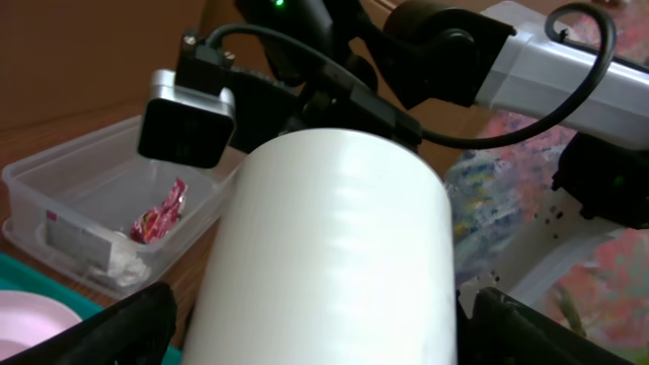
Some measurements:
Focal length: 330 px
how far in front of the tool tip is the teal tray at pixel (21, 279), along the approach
approx. 20.3 centimeters
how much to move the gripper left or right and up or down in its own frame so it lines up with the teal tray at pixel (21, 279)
33.2 centimeters left / 17.9 centimeters down
